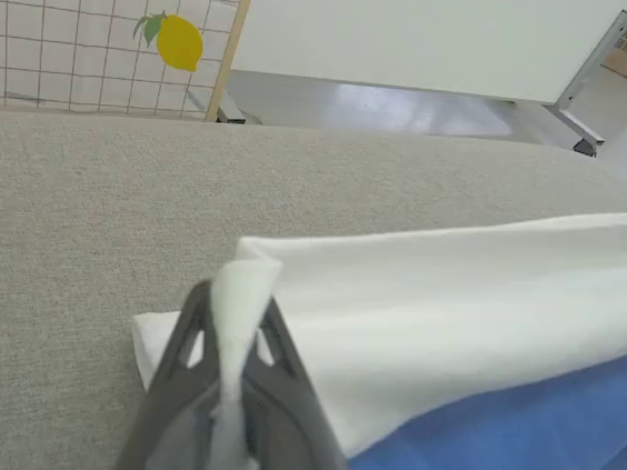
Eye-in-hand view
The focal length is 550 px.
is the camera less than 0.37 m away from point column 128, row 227 yes
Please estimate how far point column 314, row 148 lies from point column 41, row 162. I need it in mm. 219 mm
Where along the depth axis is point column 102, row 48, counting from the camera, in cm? 81.9 cm
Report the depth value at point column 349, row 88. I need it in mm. 1511 mm
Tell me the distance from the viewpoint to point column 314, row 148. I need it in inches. 18.0 in
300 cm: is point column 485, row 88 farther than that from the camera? no
